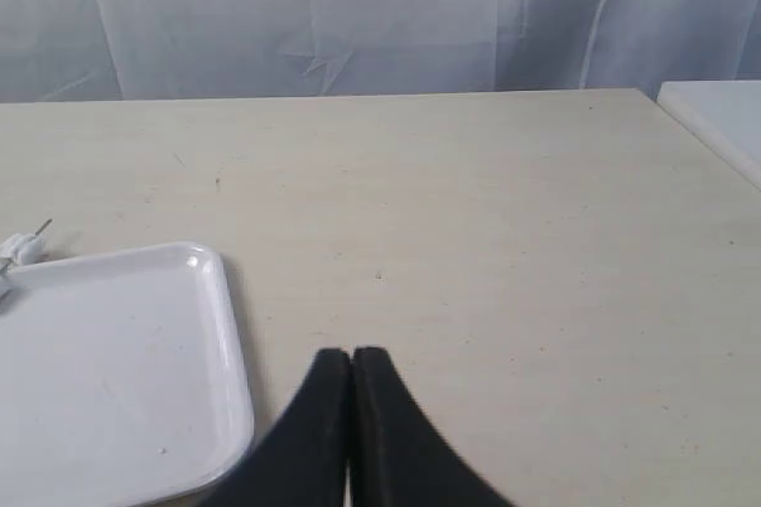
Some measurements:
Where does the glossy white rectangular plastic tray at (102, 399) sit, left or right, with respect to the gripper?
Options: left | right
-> left
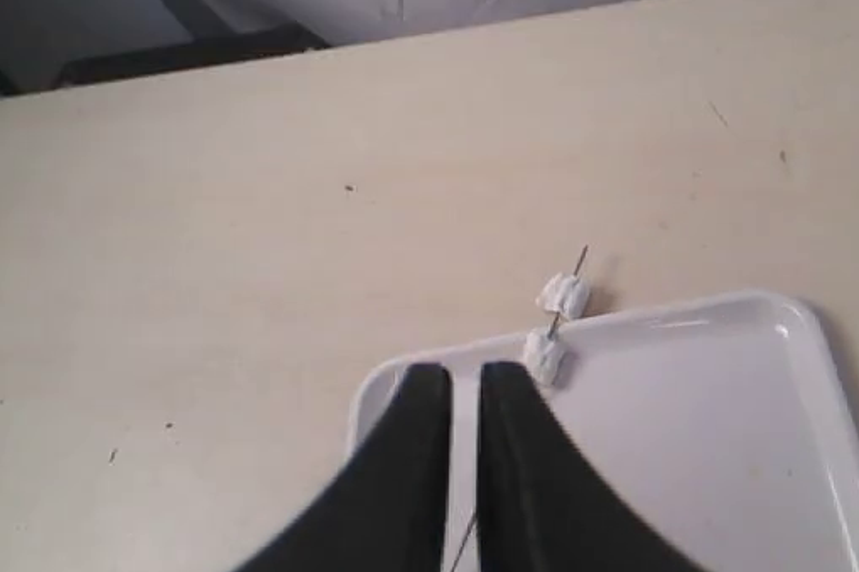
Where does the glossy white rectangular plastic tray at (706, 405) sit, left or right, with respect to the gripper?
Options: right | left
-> right
